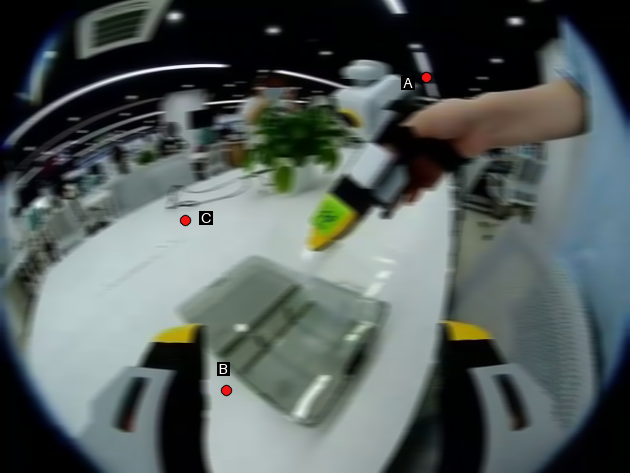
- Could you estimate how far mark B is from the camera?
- ~163 mm
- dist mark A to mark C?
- ~5618 mm
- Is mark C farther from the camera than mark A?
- No
